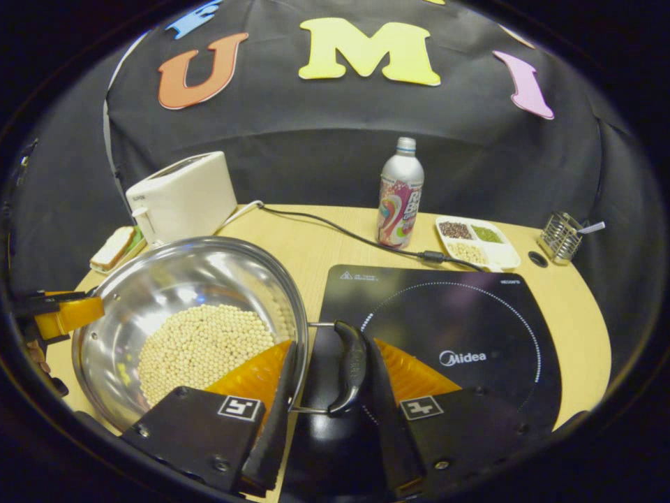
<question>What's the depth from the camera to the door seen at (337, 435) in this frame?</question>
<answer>can't see any door</answer>
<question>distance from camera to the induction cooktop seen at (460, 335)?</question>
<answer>about 189 mm</answer>
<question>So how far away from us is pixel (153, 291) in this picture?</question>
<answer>about 206 mm</answer>
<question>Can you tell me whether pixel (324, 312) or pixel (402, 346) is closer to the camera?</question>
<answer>pixel (402, 346)</answer>
